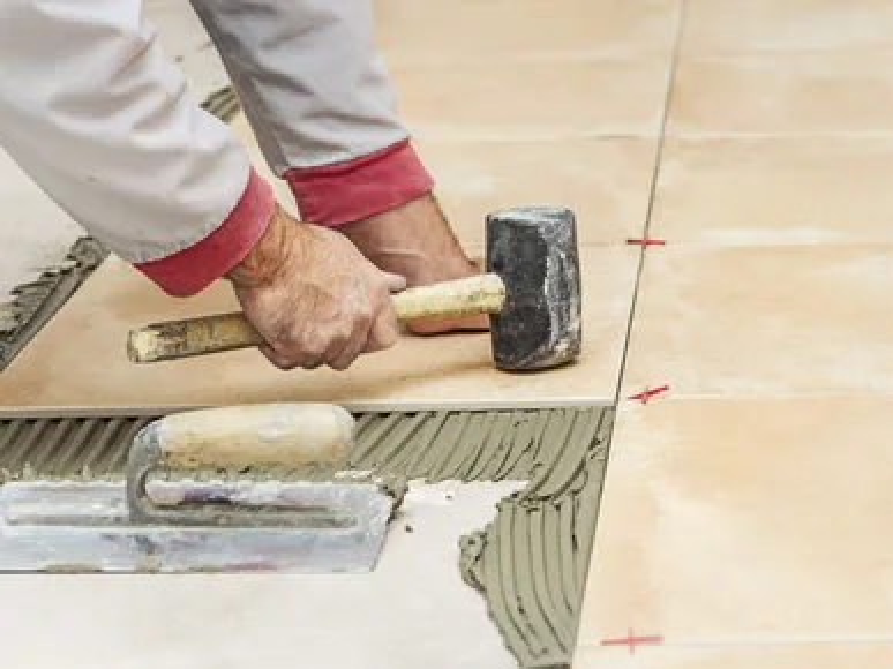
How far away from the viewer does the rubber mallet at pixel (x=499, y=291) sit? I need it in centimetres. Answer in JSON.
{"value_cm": 184.5}

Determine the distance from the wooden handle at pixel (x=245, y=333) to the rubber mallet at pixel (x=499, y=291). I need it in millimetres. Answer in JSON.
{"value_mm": 186}

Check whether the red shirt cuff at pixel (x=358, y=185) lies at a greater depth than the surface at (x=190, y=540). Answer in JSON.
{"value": true}

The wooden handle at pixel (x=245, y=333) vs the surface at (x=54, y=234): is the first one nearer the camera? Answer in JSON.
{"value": true}

